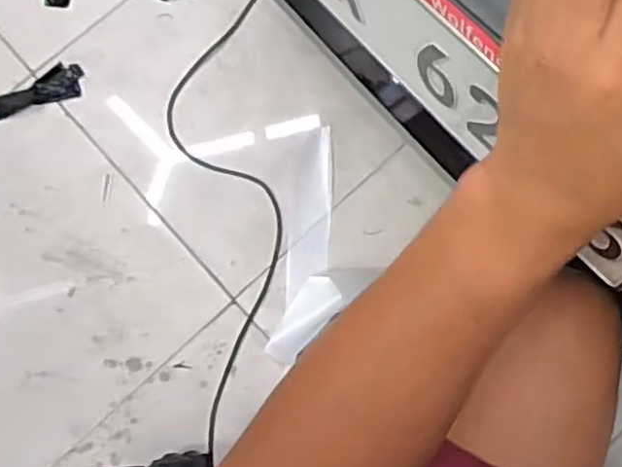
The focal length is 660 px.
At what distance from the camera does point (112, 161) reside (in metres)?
1.275

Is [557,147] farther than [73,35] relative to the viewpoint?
No

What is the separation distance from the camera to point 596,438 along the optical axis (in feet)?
1.558

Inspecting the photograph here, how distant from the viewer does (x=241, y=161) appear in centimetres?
120.7

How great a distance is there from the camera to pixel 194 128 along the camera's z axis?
1268 millimetres

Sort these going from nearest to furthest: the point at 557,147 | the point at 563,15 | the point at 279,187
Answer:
the point at 563,15 → the point at 557,147 → the point at 279,187

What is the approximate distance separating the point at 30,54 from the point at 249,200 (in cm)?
52.1

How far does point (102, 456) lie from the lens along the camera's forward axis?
3.865ft

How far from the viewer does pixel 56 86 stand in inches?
52.52

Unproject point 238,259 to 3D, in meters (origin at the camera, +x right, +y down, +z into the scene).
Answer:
(-0.118, 0.045, 1.189)

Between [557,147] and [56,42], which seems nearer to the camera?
[557,147]

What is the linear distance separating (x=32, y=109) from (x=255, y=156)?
18.14 inches

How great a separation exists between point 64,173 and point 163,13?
353mm

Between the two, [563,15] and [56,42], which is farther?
[56,42]

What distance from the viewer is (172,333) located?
1.206 meters

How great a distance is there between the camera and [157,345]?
3.961ft

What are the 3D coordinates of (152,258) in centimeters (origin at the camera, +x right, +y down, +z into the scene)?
(-27.1, 4.4, 124.3)

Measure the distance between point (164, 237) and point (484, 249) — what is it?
1008mm

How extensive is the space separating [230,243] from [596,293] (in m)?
0.817

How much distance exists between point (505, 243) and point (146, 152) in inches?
42.77

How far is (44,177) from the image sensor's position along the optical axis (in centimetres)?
134.1

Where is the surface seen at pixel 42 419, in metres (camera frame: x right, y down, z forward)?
(-0.448, 0.320, 1.246)

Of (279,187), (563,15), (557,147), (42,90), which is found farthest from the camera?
(42,90)
